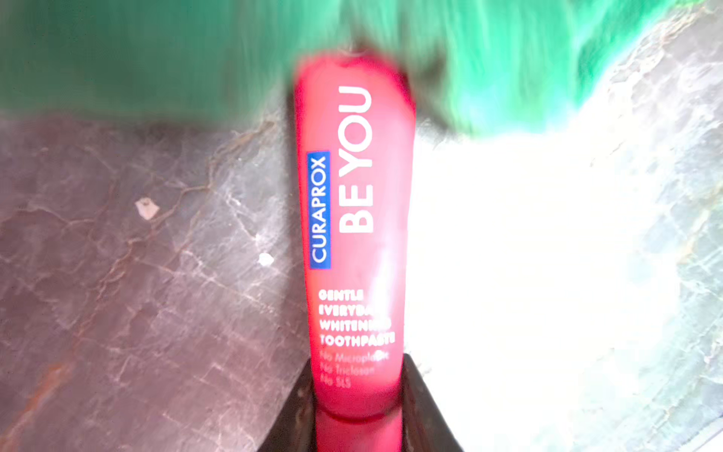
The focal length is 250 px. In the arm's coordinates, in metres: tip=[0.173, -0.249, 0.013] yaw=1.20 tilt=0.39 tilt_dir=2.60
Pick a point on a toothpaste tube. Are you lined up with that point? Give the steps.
Toothpaste tube: pixel (354, 235)
Going straight down, the gripper lands at: (359, 367)
Gap right in the image ≈ -0.002 m
Gap up in the image ≈ 0.050 m
Image right, in the arm's axes = (cos(yaw), sin(yaw)) = (cos(1.20), sin(1.20)) = (0.362, 0.932)
Image up, in the arm's axes = (-sin(yaw), cos(yaw)) = (-0.932, 0.362)
Move = gap right · image right + gap up · image up = -0.002 · (0.362, 0.932) + 0.050 · (-0.932, 0.362) = (-0.047, 0.016) m
Target = tip + move = (0.173, -0.249) + (-0.047, 0.016) = (0.126, -0.233) m
Length of the move = √((-0.047)² + 0.016²) = 0.050 m
Lined up (within 0.02 m)? 0.050 ≥ 0.02, so no
